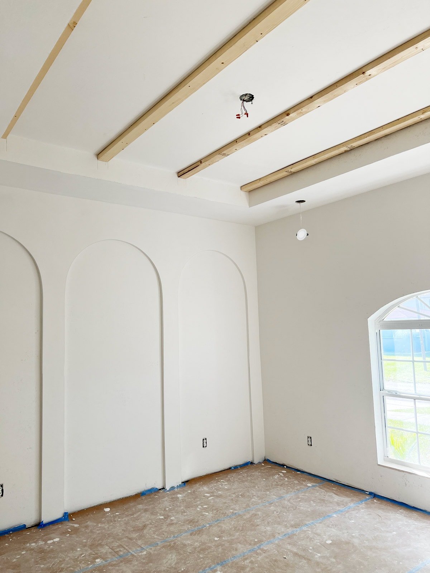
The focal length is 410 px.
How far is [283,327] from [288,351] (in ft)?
0.98

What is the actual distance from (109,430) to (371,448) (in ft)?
8.37

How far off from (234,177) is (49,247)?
1945 mm

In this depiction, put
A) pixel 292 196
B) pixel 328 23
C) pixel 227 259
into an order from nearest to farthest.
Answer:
1. pixel 328 23
2. pixel 292 196
3. pixel 227 259

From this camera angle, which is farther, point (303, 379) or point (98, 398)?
point (303, 379)

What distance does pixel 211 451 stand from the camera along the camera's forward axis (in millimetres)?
4695

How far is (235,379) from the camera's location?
5.03m

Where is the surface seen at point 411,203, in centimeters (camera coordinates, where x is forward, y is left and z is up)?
(379, -181, 76)

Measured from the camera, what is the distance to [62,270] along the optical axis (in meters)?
3.85

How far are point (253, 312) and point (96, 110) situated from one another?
3.17m

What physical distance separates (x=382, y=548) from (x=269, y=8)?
356 cm

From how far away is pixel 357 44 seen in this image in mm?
2293

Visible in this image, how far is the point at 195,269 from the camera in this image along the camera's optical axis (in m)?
4.86

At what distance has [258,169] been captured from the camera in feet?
13.4

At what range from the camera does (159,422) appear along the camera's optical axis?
14.3 feet

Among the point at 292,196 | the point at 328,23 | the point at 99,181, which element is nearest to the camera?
the point at 328,23

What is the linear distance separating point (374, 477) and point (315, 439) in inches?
28.8

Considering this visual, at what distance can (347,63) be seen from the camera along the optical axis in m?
2.46

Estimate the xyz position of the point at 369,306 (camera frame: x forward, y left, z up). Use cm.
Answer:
(410, -154, -19)

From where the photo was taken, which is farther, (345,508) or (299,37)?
(345,508)

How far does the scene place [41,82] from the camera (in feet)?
8.38

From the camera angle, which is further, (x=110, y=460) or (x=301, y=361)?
(x=301, y=361)

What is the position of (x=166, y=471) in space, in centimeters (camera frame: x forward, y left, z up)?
(427, 50, -192)
